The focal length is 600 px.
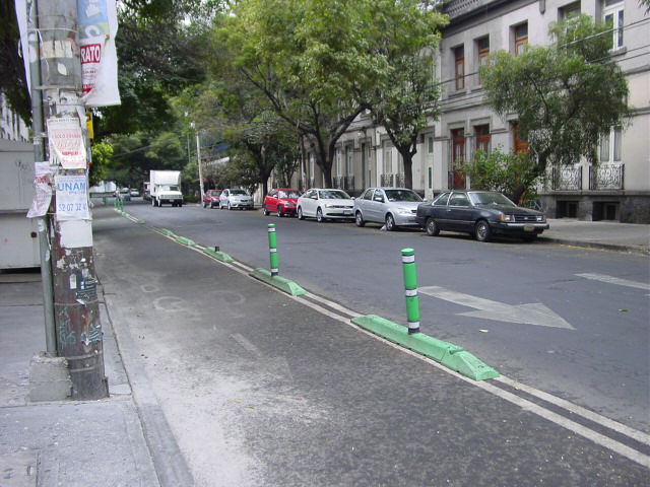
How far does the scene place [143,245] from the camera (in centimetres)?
1795

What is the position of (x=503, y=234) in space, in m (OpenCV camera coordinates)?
(5.01, -0.24, 16.89)

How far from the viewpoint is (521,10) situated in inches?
986

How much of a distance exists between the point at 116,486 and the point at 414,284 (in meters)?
3.48

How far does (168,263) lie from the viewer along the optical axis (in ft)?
44.6

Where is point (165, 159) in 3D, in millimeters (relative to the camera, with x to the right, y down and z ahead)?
(-20618, -10800, 77438)

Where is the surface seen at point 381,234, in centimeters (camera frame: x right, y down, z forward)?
(185, -28, 1970)

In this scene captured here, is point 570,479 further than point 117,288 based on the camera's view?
No

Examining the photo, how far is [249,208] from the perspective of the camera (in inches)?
1734

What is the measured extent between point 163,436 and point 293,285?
17.9 ft

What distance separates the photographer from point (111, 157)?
7631cm

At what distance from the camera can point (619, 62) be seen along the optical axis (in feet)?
67.9

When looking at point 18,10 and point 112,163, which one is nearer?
point 18,10

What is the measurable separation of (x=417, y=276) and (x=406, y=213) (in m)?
10.7

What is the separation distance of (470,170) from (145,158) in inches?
2576

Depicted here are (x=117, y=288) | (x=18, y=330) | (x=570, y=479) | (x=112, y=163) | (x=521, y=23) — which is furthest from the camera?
(x=112, y=163)

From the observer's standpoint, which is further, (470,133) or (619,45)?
(470,133)

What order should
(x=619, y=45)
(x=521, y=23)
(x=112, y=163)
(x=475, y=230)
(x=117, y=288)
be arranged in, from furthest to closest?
(x=112, y=163) → (x=521, y=23) → (x=619, y=45) → (x=475, y=230) → (x=117, y=288)

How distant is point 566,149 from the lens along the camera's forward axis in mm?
17781

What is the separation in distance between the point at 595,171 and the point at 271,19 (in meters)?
13.9

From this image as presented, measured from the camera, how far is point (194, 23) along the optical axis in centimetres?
2031

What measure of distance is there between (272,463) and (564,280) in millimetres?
7640

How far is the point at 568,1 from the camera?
22.8 metres
